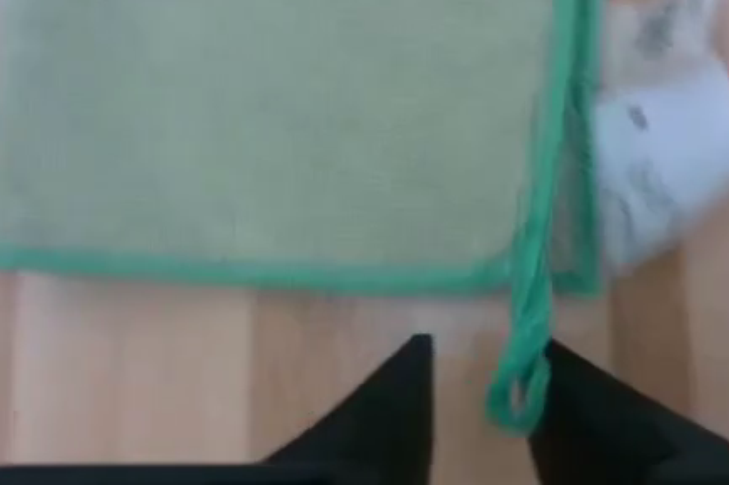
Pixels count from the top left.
Relative to the white tag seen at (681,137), which way is the lime green towel seen at (280,115) in the photo: right or left?
Answer: left
Can you tell me whether the gripper should move up or down in the image to get closer to the lime green towel seen at (280,115)?
Answer: up
